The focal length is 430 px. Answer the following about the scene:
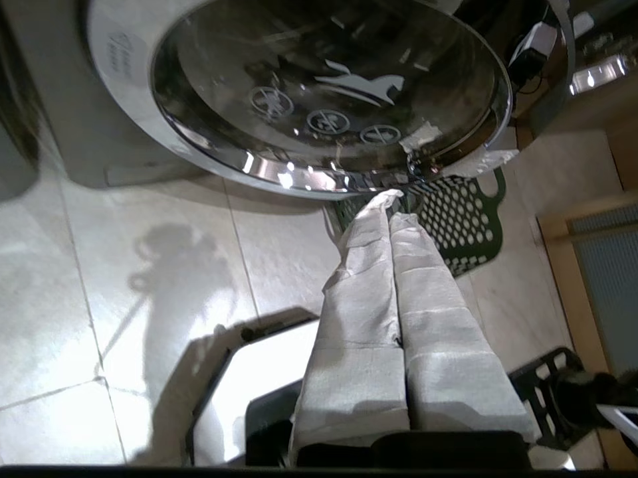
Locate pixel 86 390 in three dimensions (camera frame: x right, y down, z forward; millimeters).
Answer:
(-478, 313, 916)

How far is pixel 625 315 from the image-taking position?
52.00 inches

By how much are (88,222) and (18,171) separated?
176 millimetres

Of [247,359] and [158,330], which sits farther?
[158,330]

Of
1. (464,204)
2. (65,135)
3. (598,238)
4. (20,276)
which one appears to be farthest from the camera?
(598,238)

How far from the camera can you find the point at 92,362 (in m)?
0.931

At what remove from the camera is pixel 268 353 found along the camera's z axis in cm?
79.9

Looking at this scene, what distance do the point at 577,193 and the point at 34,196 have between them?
1747mm

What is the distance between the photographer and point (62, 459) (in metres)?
0.863

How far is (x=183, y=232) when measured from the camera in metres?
1.053

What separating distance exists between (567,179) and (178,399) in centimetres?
154.1

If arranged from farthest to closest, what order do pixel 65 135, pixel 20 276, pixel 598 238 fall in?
pixel 598 238 > pixel 20 276 > pixel 65 135

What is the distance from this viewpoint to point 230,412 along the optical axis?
2.503 ft

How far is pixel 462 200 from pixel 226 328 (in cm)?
66.6

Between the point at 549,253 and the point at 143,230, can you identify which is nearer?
the point at 143,230

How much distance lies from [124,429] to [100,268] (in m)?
0.345

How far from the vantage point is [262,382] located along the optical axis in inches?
30.94

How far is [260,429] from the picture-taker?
771 millimetres

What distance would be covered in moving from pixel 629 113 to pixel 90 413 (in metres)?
1.976

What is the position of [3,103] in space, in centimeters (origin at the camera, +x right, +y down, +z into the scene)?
(-46.1, -19.8, 66.5)

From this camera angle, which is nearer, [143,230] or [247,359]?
[247,359]

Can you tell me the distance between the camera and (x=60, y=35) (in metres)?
0.462

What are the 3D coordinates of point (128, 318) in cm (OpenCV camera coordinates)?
(-41.5, 17.4, 97.2)
